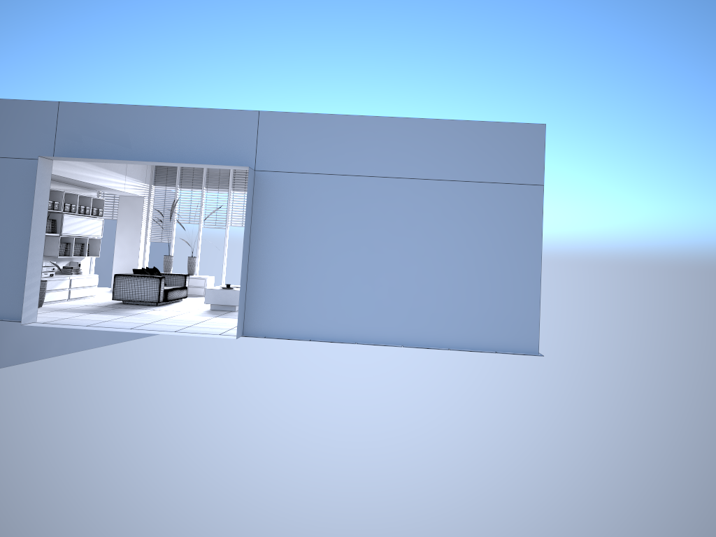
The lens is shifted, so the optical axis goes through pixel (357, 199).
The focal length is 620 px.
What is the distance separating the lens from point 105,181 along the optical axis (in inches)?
491

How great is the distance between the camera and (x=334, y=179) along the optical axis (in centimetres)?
836

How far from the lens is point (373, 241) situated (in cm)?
826

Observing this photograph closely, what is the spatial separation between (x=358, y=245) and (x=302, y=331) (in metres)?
1.36

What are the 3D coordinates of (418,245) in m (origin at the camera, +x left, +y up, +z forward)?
(-0.81, -0.60, 8.23)

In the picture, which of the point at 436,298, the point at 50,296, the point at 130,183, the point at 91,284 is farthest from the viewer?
the point at 130,183

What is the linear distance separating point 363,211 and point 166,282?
6.11m

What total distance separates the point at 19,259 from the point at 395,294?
517 centimetres

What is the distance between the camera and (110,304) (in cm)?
1116

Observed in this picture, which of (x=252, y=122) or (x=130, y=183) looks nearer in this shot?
(x=252, y=122)

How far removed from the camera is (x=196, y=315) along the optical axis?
1020cm

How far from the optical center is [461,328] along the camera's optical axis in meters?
8.10

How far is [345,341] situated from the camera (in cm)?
815

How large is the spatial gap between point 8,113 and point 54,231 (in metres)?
3.33

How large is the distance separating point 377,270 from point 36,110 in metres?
5.27

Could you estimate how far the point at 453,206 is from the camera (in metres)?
8.25

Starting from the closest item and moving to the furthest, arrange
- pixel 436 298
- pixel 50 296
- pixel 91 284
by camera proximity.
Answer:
1. pixel 436 298
2. pixel 50 296
3. pixel 91 284

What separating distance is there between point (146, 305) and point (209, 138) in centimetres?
439

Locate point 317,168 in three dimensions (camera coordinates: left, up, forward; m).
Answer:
(0.55, 0.43, 8.39)

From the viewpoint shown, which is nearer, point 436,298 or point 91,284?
point 436,298

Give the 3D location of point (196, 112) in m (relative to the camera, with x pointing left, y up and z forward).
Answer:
(2.23, 1.21, 8.53)

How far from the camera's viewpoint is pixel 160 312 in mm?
10409

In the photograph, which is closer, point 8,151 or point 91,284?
point 8,151
